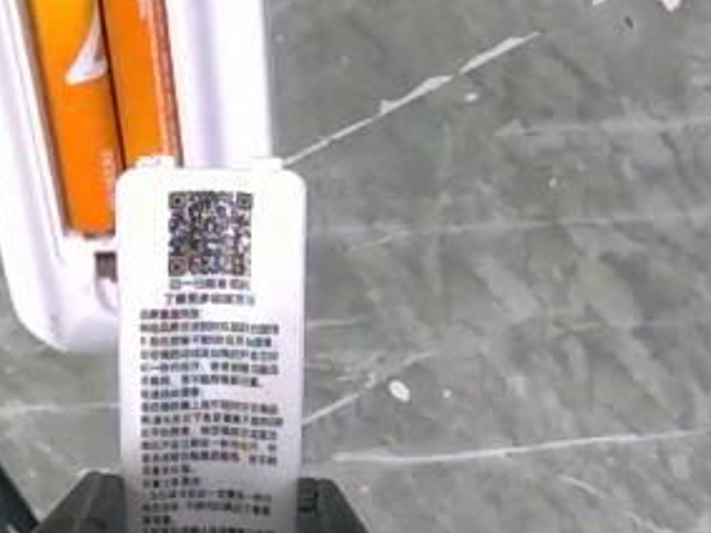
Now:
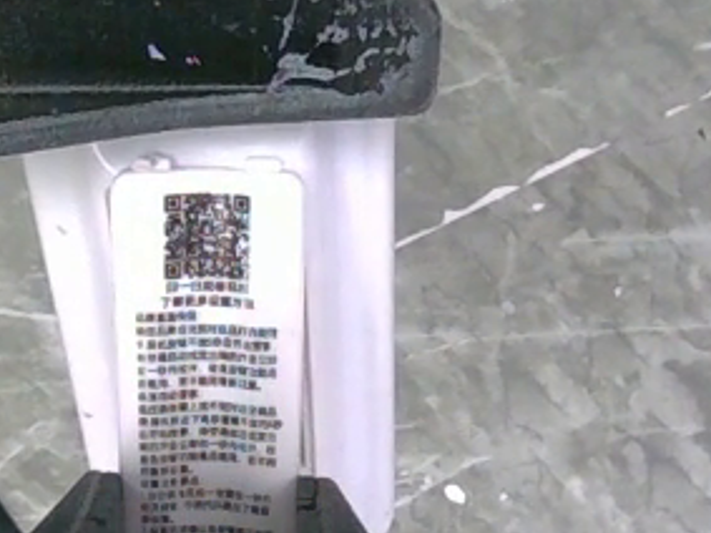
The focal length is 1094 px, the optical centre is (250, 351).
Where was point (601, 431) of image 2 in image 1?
[541, 325]
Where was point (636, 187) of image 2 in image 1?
[567, 76]
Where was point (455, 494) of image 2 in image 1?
[400, 390]
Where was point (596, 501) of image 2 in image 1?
[539, 398]
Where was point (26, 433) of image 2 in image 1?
out of view
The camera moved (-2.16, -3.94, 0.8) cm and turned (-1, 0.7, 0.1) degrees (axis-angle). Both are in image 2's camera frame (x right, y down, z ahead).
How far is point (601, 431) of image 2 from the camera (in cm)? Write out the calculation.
Match in image 1: (541, 325)
Lens distortion: small
Corrected for the turn = (541, 325) rotated by (1, -0.7, -0.1) degrees = (527, 306)
Parallax in y = 306 - 431 = -125 px
Pixels from centre = 306 - 351 = -45 px
Depth = (focal length * move down - pixels from centre * move ahead) / parallax = (1094 * (-3.94) - (-45) * 0.8) / (-125) = (-4310.36 - (-36)) / (-125) = -4274.36 / (-125) = 34.2 cm
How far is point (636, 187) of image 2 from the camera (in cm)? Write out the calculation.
Match in image 1: (567, 76)
Lens distortion: small
Corrected for the turn = (567, 76) rotated by (1, -0.7, -0.1) degrees = (553, 56)
Parallax in y = 56 - 187 = -131 px
Pixels from centre = 56 - 351 = -295 px
Depth = (focal length * move down - pixels from centre * move ahead) / parallax = (1094 * (-3.94) - (-295) * 0.8) / (-131) = (-4310.36 - (-236)) / (-131) = -4074.36 / (-131) = 31.1 cm
